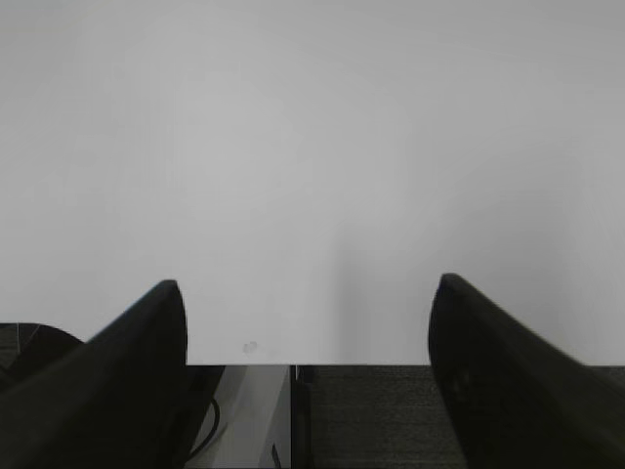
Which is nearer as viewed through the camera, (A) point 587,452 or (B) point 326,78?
(A) point 587,452

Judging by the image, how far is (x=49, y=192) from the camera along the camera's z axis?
254mm

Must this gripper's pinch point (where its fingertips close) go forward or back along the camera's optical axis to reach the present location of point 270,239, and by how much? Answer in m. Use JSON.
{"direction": "forward", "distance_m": 0.131}

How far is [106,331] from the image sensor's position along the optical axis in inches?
3.58

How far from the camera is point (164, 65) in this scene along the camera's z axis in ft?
0.814

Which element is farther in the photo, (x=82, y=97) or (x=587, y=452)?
(x=82, y=97)

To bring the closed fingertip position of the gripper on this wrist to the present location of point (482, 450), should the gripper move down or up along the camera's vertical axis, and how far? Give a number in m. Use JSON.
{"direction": "down", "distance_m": 0.019}

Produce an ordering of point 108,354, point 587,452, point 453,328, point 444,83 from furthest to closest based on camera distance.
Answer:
1. point 444,83
2. point 453,328
3. point 108,354
4. point 587,452

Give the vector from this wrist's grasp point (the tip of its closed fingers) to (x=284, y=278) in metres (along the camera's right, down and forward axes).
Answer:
(-0.015, 0.008, 0.133)

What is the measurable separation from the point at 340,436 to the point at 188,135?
1026mm

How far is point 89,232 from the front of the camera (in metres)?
0.255

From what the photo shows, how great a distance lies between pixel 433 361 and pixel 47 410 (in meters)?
0.084

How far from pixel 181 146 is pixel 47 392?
0.629 feet

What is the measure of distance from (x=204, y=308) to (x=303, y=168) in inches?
3.58

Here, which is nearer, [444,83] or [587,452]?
[587,452]

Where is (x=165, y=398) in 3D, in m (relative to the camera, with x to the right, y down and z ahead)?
(-0.033, 0.040, 0.106)

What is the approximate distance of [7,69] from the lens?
25.1 cm

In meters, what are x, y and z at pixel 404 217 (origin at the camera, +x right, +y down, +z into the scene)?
(0.047, 0.000, 0.249)

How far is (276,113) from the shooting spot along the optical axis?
0.814 feet

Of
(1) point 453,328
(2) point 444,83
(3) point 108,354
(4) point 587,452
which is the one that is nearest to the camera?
(4) point 587,452

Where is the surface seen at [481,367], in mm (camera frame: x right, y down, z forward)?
(32, 29, 93)

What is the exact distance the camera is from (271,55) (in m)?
0.246

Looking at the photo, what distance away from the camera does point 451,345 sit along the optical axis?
10.7 cm

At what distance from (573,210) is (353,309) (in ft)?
0.404

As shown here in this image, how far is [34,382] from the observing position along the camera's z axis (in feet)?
0.247

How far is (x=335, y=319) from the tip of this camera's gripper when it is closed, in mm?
136

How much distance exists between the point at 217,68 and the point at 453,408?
20.1 centimetres
